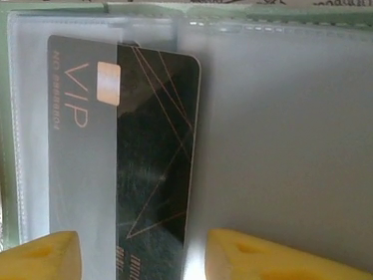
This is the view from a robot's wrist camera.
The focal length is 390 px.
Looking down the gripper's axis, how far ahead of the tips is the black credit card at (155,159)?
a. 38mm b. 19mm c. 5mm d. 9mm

b

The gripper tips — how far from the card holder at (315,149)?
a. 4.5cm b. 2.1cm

a

